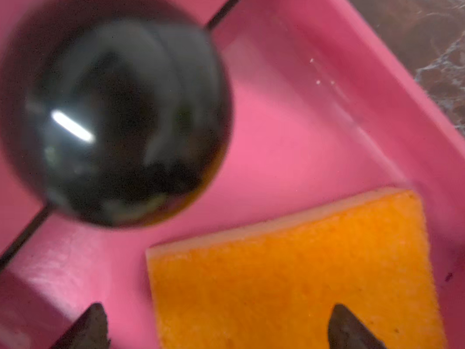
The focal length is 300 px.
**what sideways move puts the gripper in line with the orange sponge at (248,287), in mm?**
12 mm right

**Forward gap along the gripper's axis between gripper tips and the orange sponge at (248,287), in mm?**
14 mm

